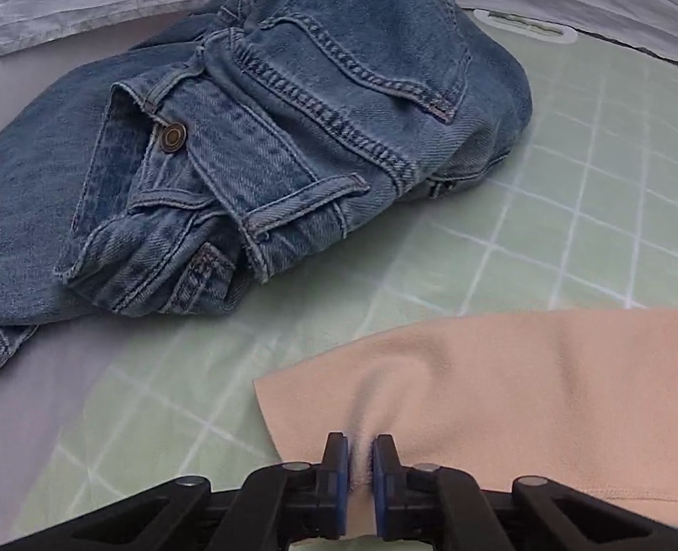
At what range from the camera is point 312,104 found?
22.0cm

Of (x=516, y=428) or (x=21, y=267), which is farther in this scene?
(x=21, y=267)

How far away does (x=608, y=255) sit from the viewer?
230mm

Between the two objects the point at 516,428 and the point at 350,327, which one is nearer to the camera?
the point at 516,428

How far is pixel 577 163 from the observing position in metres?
0.273

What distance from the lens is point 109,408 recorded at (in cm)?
20.1

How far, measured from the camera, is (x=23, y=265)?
0.756 feet

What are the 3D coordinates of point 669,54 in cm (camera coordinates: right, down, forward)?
(31.8, -23.0, 36.5)

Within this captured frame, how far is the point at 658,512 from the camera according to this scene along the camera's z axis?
0.140 m

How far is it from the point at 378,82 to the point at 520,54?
0.650 ft

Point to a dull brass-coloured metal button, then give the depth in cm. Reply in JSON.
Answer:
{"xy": [173, 137], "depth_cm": 24.2}

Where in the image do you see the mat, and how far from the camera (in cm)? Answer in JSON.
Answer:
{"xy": [654, 194], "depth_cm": 25.5}

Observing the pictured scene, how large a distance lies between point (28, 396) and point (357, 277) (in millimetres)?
179

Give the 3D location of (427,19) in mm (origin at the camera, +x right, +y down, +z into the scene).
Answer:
(47, -143, 241)

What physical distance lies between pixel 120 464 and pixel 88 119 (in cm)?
22.2

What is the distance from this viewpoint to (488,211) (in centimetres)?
25.2

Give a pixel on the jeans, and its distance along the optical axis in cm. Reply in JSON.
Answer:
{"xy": [242, 142], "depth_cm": 22.5}

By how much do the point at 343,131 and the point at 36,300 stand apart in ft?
0.577

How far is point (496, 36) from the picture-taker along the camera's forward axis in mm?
371

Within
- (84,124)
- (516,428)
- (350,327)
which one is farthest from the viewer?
(84,124)
